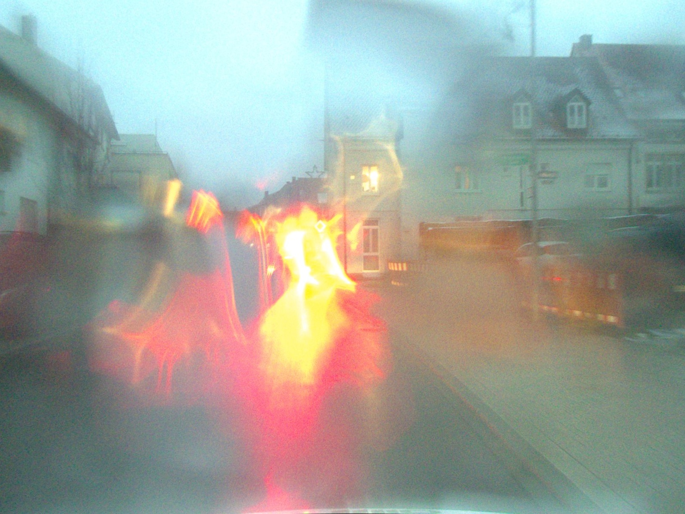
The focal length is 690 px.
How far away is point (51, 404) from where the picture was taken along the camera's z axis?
7.04 meters

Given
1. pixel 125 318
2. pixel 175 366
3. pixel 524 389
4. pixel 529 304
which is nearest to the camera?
pixel 524 389

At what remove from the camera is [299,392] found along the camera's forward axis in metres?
7.41

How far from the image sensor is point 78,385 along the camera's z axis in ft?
26.7

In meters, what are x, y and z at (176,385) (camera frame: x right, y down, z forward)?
(-1.88, 1.38, 7.82)

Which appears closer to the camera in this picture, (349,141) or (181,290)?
(349,141)

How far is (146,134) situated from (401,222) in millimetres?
48547

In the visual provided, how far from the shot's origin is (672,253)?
499 inches

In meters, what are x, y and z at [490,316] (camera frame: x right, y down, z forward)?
(3.29, 1.26, 15.30)

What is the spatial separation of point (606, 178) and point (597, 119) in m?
2.94

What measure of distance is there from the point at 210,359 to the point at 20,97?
20186mm

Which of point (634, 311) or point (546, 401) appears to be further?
point (634, 311)

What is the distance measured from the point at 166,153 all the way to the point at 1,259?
6291 cm

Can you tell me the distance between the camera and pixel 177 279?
127 ft

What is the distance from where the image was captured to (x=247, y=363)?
926 cm

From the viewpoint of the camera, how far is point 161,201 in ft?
240

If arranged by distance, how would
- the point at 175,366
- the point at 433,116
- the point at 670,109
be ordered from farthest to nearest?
the point at 670,109
the point at 433,116
the point at 175,366

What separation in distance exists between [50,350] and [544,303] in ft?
31.9

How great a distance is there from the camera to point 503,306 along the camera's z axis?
54.8 feet

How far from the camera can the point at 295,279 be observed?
22979 millimetres

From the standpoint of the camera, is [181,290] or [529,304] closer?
[529,304]

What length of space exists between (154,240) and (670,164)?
5189cm

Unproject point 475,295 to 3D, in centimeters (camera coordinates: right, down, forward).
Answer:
(358, 99, 1860)
